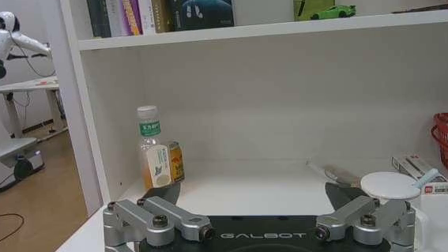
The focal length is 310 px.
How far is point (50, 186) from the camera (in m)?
2.466
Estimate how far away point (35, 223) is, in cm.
196.2
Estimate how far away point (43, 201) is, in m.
2.219
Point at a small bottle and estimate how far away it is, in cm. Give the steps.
Position in the image: (154, 156)
Endpoints: (140, 148), (164, 145)
Size in pixels = √((164 - 140)² + (148 - 145)²) = 24 px
Real size ≈ 4.8 cm
Depth = focal length × real size / size in pixels = 310 × 4.8 / 24 = 62.0 cm
